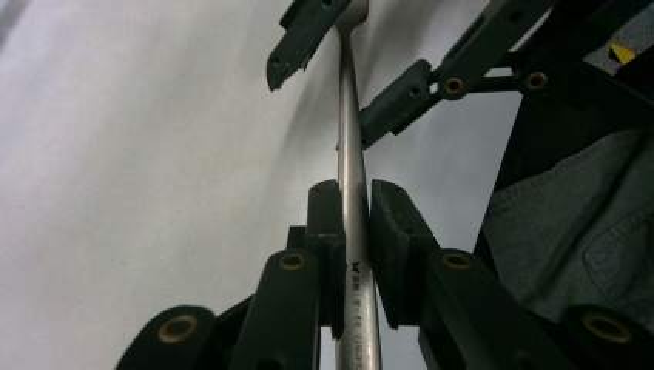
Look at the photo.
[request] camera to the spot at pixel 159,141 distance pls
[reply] Its depth is about 14.9 cm.
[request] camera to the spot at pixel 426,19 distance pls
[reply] Its depth is about 17.1 cm.
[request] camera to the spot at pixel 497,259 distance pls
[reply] Its depth is about 21.3 cm.
